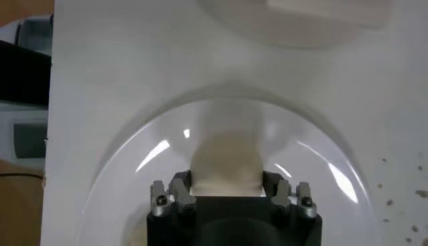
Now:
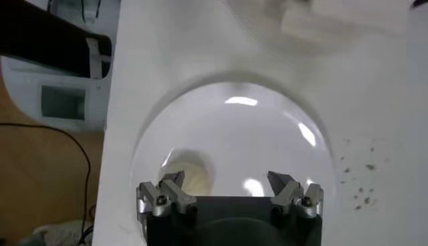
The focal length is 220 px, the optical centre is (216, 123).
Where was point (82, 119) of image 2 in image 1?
hidden
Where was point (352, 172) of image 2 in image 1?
[396, 204]
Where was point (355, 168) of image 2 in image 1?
[401, 199]
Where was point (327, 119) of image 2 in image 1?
[352, 135]
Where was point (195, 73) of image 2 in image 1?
[169, 95]
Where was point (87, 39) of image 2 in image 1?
hidden
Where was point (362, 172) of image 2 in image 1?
[411, 203]
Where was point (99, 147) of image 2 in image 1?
hidden
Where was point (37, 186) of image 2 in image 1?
[20, 237]
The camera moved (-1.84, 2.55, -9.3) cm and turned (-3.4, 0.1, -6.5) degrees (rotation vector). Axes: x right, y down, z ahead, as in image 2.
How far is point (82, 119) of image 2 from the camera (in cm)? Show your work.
Same point in image 1: hidden, so can't triangulate
Depth by eye ≈ 85.3 cm
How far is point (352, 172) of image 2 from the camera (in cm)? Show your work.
Same point in image 1: (396, 204)
Lens distortion: small
Without the rotation = (396, 204) rotated by (3.4, -0.1, 6.5) degrees = (382, 209)
Disparity in y = 209 − 172 = 37 px
Pixels from centre = 209 − 123 = 86 px
Depth = (focal length × move down − pixels from centre × move ahead) / disparity = (220 × 2.55 − 86 × (-9.3)) / 37 = (561 − (-799.8)) / 37 = 1360.8 / 37 = 36.8 cm
